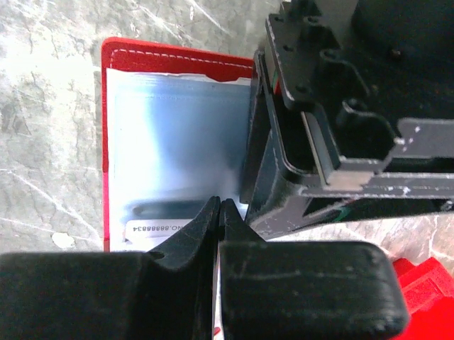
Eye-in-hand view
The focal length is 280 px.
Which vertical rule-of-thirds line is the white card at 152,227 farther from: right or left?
right

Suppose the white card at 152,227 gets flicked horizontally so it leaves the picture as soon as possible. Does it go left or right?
left

